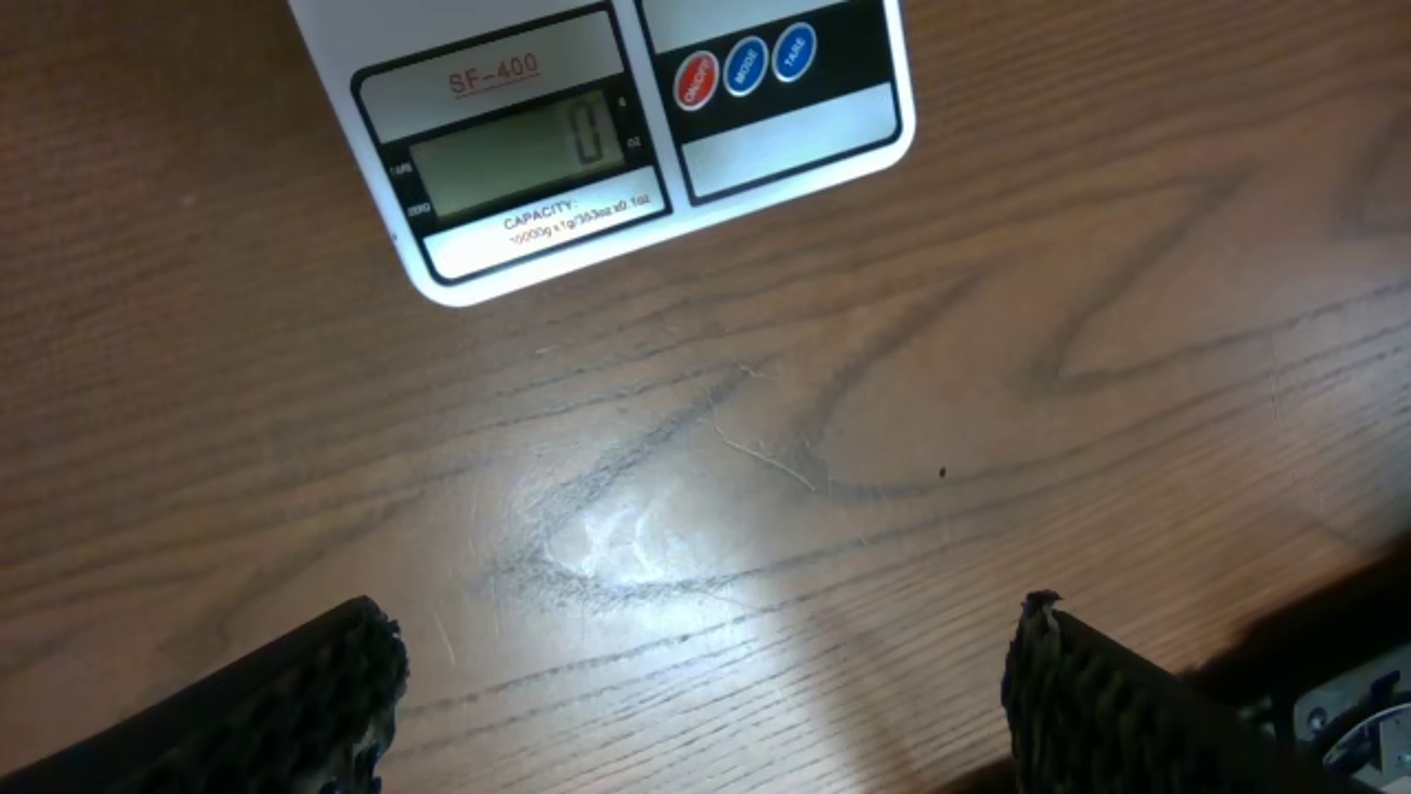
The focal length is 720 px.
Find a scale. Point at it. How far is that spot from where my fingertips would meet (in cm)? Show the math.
Where the fingertips would meet: pixel (704, 651), depth ≈ 9.5 cm
Scale: pixel (569, 131), depth ≈ 18.6 cm
Ahead = object depth - fingertip depth = 18.6 - 9.5 = 9.1 cm
Right of the fingertips ≈ -3.6 cm
Down from the fingertips ≈ -10.3 cm
Straight-line distance = sqrt(ahead^2 + right^2 + down^2) = sqrt(9.1^2 + (-3.6)^2 + (-10.3)^2) = 14.2 cm
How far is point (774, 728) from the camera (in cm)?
26.3
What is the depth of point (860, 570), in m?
0.257
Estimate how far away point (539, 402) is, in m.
0.218
